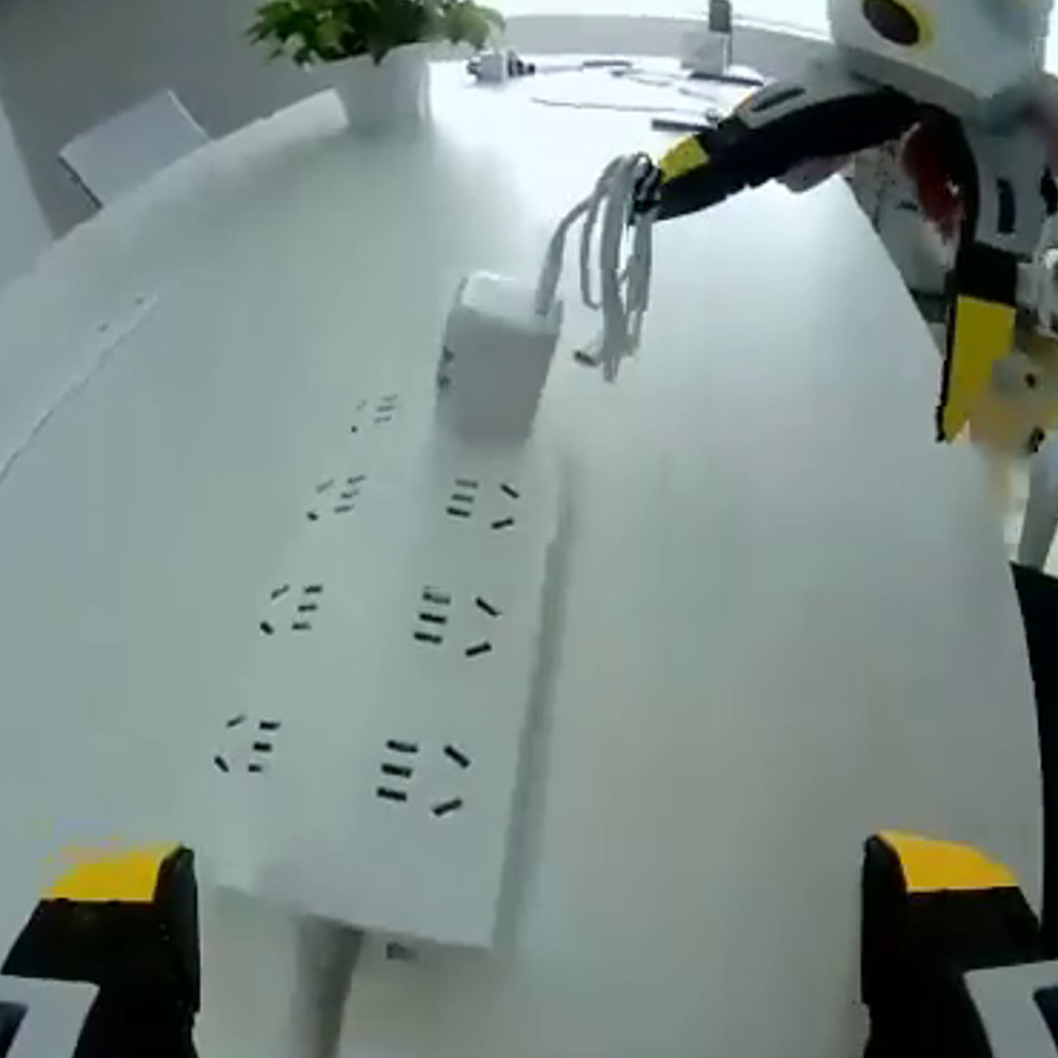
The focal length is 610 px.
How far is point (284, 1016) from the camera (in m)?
0.126
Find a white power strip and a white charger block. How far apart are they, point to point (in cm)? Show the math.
White power strip: pixel (364, 759), depth: about 14.2 cm
White charger block: pixel (498, 341), depth: about 17.3 cm
Offset across the image: about 12.0 cm
Depth offset = 17.3 - 14.2 = 3.1 cm
Distance = sqrt(offset across the image^2 + depth offset^2) = sqrt(12.0^2 + 3.1^2) = 12.4 cm
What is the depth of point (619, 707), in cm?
17.6
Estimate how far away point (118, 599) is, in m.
0.217
